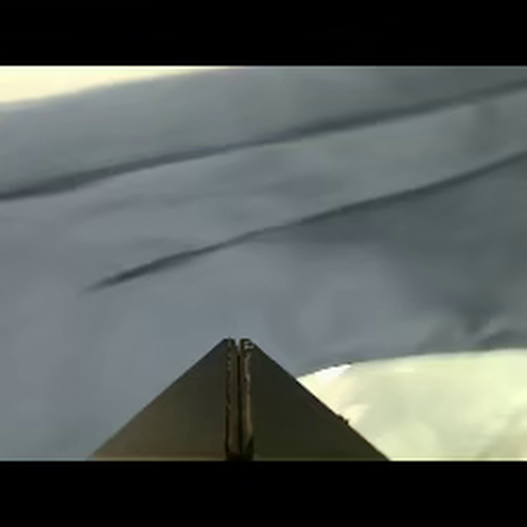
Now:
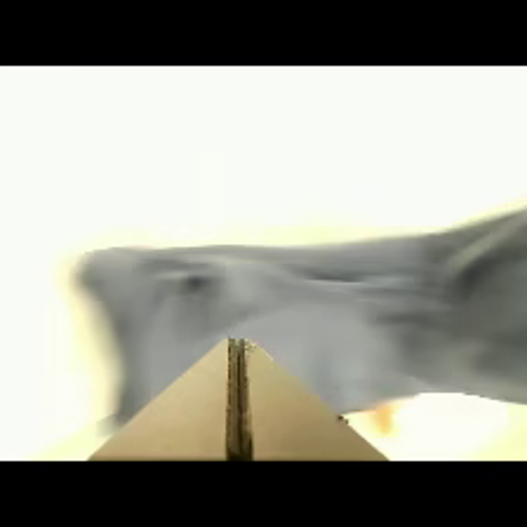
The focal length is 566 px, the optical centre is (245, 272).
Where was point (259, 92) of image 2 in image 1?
out of view
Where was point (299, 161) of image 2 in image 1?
out of view
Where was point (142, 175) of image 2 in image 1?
out of view
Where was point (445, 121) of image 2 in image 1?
out of view
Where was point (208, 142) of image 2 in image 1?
out of view
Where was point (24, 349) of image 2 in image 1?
out of view
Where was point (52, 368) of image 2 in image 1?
out of view
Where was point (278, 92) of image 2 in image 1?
out of view
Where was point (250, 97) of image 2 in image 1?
out of view
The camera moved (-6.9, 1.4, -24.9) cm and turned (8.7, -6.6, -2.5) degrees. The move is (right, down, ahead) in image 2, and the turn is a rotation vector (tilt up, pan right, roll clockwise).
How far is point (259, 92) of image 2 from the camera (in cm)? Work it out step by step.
Match in image 1: out of view, so can't triangulate
Depth by eye ≈ 49.6 cm
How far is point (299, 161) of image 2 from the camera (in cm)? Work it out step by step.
Match in image 1: out of view, so can't triangulate
Depth by eye ≈ 51.2 cm
